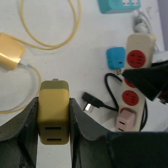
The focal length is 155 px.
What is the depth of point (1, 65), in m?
0.231
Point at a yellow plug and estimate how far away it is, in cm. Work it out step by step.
Location: (53, 100)
Endpoints: (53, 80), (53, 144)
Size in pixels = 144 − 80 = 64 px
Actual size ≈ 5.4 cm
Depth = focal length × actual size / size in pixels = 155 × 5.4 / 64 = 13.1 cm
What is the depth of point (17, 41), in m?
0.236
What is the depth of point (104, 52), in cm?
39.1
